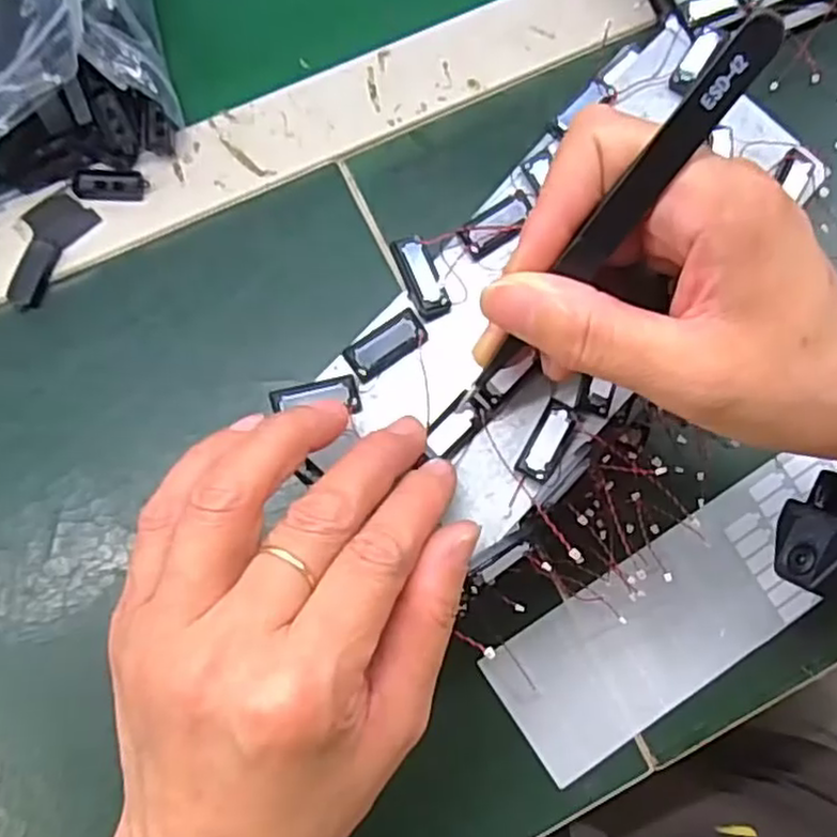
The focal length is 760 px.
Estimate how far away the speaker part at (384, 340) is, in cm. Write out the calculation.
Edges: (351, 370), (422, 323)
True size ≈ 2.8 cm
Apparent size = √((422 - 351)² + (370 - 323)²) = 85 px
Distance = focal length × true size / apparent size = 760 × 2.8 / 85 = 25.0 cm
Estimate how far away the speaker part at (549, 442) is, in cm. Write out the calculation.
Edges: (568, 406), (529, 478)
True size ≈ 2.7 cm
Apparent size = √((568 - 529)² + (478 - 406)²) = 82 px
Distance = focal length × true size / apparent size = 760 × 2.7 / 82 = 25.0 cm
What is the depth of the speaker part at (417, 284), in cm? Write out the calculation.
Edges: (404, 238), (438, 317)
True size ≈ 2.9 cm
Apparent size = √((438 - 404)² + (317 - 238)²) = 86 px
Distance = focal length × true size / apparent size = 760 × 2.9 / 86 = 25.6 cm
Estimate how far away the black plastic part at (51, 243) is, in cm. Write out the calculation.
Edges: (80, 201), (7, 301)
True size ≈ 5.2 cm
Apparent size = √((80 - 7)² + (301 - 201)²) = 124 px
Distance = focal length × true size / apparent size = 760 × 5.2 / 124 = 31.9 cm
